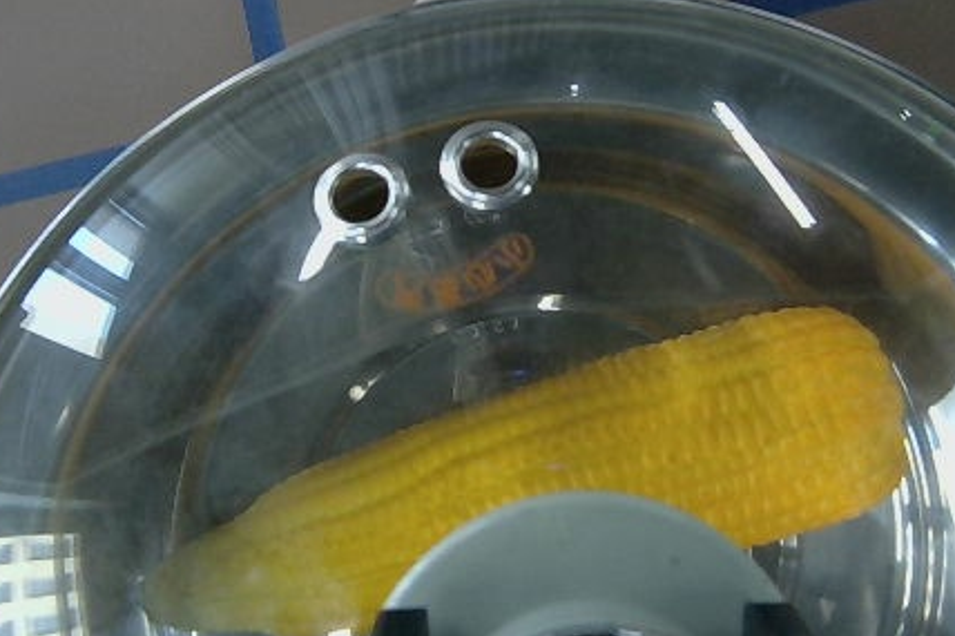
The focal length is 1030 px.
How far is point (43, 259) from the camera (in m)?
0.184
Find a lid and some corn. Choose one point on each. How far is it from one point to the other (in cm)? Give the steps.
Lid: at (326, 175), depth ~ 20.3 cm
Corn: at (757, 425), depth ~ 22.0 cm
Difference across the image ~ 10.3 cm
Depth difference = 22.0 - 20.3 = 1.7 cm
Total distance = sqrt(difference across the image**2 + depth difference**2) = sqrt(10.3**2 + 1.7**2) = 10.4 cm
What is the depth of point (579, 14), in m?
0.185
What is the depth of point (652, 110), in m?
0.197
